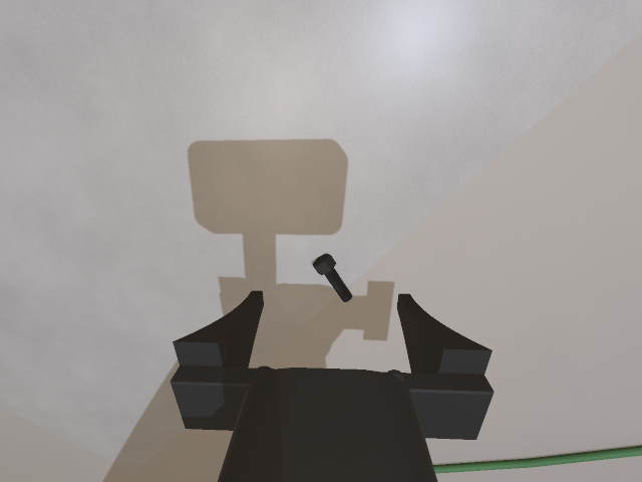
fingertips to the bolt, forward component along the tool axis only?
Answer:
around 0.3 in
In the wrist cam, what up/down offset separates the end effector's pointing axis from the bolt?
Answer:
0.4 in up
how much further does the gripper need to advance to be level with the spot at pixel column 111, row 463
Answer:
around 1.1 in
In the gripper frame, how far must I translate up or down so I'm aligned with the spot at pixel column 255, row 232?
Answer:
1.0 in up
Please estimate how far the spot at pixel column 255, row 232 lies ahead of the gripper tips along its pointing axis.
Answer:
around 0.7 in
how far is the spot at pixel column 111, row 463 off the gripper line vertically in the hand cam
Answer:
7.7 in down
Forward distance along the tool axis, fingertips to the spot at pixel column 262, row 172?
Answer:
around 0.7 in
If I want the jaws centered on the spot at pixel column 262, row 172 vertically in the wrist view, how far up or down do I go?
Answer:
2.1 in up
